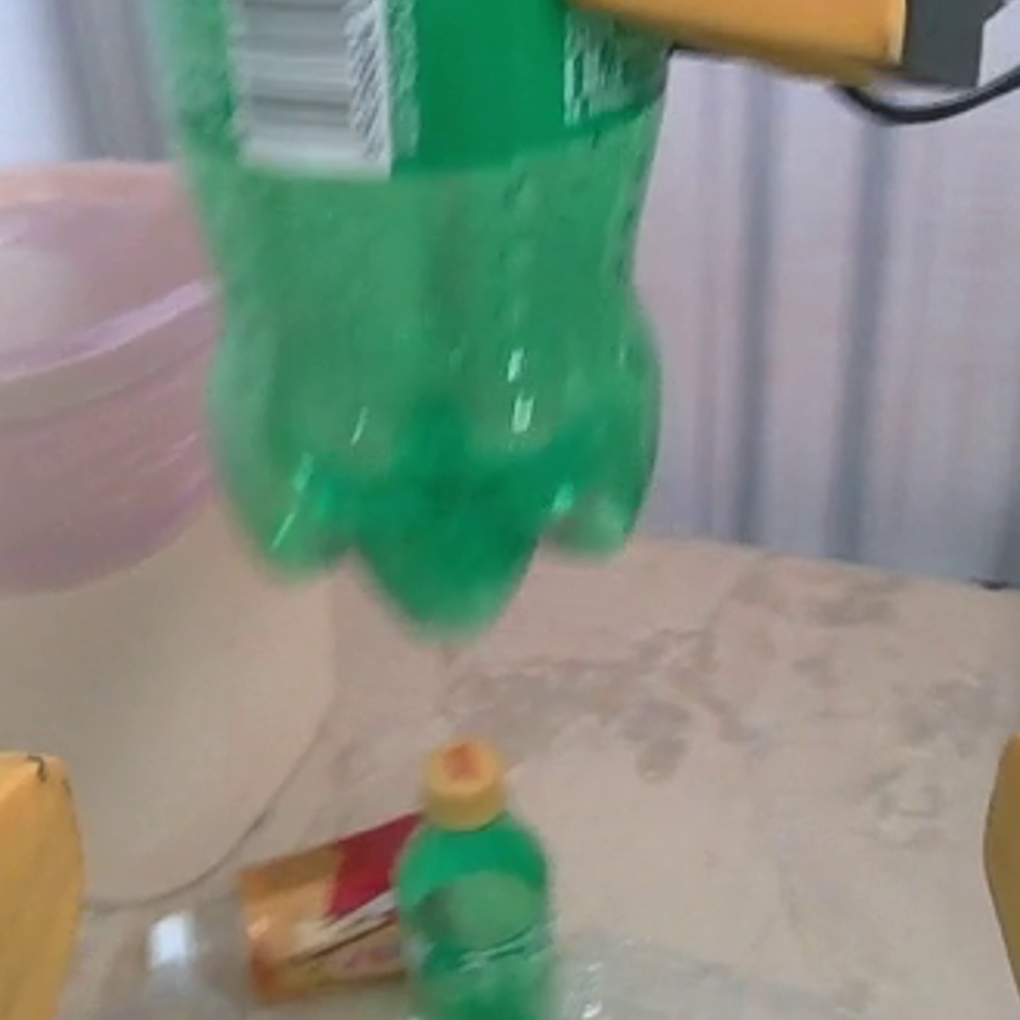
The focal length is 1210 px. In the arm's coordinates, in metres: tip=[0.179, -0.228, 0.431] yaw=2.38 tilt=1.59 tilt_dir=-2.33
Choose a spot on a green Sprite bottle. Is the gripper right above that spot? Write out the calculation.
Green Sprite bottle: pixel (416, 141)
Where the gripper would land: below the picture
Offset right in the picture ~ -0.007 m
Offset up in the picture ~ 0.048 m
Picture right, in the arm's axes = (cos(yaw), sin(yaw)) = (cos(2.38), sin(2.38)) = (-0.724, 0.690)
Picture up, in the arm's axes = (-sin(yaw), cos(yaw)) = (-0.690, -0.724)
Move = offset right * picture right + offset up * picture up = -0.007 * (-0.724, 0.690) + 0.048 * (-0.690, -0.724) = (-0.028, -0.040) m
New position = tip + move = (0.179, -0.228) + (-0.028, -0.040) = (0.151, -0.268) m
Distance to move = sqrt((-0.028)**2 + (-0.040)**2) = 0.049 m
Lined up (within 0.02 m)? 0.049 >= 0.02, so no
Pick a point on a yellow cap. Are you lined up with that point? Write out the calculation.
Yellow cap: pixel (466, 770)
Where the gripper would land: below the picture
Offset right in the picture ~ -0.037 m
Offset up in the picture ~ 0.267 m
Picture right, in the arm's axes = (cos(yaw), sin(yaw)) = (cos(2.38), sin(2.38)) = (-0.724, 0.690)
Picture up, in the arm's axes = (-sin(yaw), cos(yaw)) = (-0.690, -0.724)
Move = offset right * picture right + offset up * picture up = -0.037 * (-0.724, 0.690) + 0.267 * (-0.690, -0.724) = (-0.157, -0.219) m
New position = tip + move = (0.179, -0.228) + (-0.157, -0.219) = (0.022, -0.447) m
Distance to move = sqrt((-0.157)**2 + (-0.219)**2) = 0.269 m
Lined up (within 0.02 m)? 0.269 >= 0.02, so no
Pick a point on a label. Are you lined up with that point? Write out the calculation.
Label: pixel (370, 20)
Where the gripper would land: below the picture
Offset right in the picture ~ -0.011 m
Offset up in the picture ~ 0.046 m
Picture right, in the arm's axes = (cos(yaw), sin(yaw)) = (cos(2.38), sin(2.38)) = (-0.724, 0.690)
Picture up, in the arm's axes = (-sin(yaw), cos(yaw)) = (-0.690, -0.724)
Move = offset right * picture right + offset up * picture up = -0.011 * (-0.724, 0.690) + 0.046 * (-0.690, -0.724) = (-0.024, -0.041) m
New position = tip + move = (0.179, -0.228) + (-0.024, -0.041) = (0.155, -0.269) m
Distance to move = sqrt((-0.024)**2 + (-0.041)**2) = 0.048 m
Lined up (within 0.02 m)? 0.048 >= 0.02, so no
